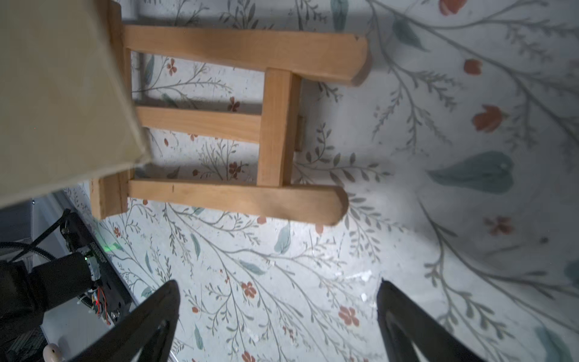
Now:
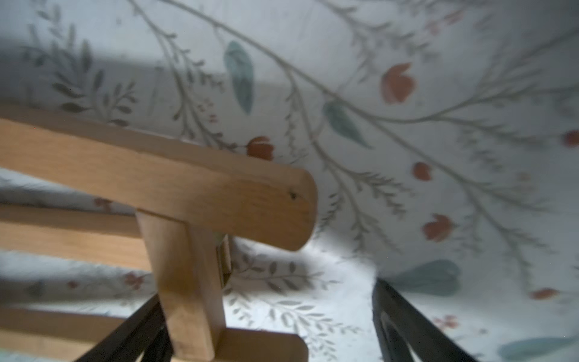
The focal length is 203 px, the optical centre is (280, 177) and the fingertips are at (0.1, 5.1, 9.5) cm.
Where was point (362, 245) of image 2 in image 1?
[415, 136]
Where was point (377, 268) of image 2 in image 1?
[427, 159]
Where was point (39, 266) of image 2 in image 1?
[181, 157]
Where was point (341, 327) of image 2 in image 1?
[389, 223]
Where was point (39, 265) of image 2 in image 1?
[181, 156]
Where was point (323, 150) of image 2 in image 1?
[389, 56]
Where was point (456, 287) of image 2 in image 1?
[509, 183]
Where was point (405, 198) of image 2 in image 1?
[456, 92]
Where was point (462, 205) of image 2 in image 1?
[512, 95]
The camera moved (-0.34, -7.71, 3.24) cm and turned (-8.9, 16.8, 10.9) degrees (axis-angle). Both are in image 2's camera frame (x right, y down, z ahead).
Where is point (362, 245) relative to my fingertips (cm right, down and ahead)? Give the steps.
Match in image 1: (415, 136)
Lens distortion: small
Without the rotation = (415, 136) rotated by (8.9, -16.8, -10.9) degrees = (334, 92)
Shift in y = 92 - 245 = -153 px
Pixels from centre = 92 - 177 = -85 px
Depth = (focal length × move down - pixels from centre × move ahead) / shift = (203 × (-7.71) - (-85) × 3.24) / (-153) = (-1565.13 - (-275.4)) / (-153) = -1289.73 / (-153) = 8.4 cm
Right of the camera ≈ 3.4 cm
Down from the camera ≈ 2.6 cm
Offset = (right, down, depth) - fingertips = (3.4, 2.6, 8.4) - (0.1, 5.1, 9.5) = (3.3, -2.5, -1.1) cm
Between the fingers? no
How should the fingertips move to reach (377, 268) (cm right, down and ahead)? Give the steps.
Match in image 1: (427, 159)
Lens distortion: small
Without the rotation = (427, 159) rotated by (8.9, -16.8, -10.9) degrees = (346, 112)
Shift in y = 112 - 268 = -156 px
Pixels from centre = 112 - 177 = -65 px
Depth = (focal length × move down - pixels from centre × move ahead) / shift = (203 × (-7.71) - (-65) × 3.24) / (-156) = (-1565.13 - (-210.6)) / (-156) = -1354.53 / (-156) = 8.7 cm
Right of the camera ≈ 4.2 cm
Down from the camera ≈ 3.6 cm
Offset = (right, down, depth) - fingertips = (4.2, 3.6, 8.7) - (0.1, 5.1, 9.5) = (4.1, -1.5, -0.8) cm
Between the fingers? maybe
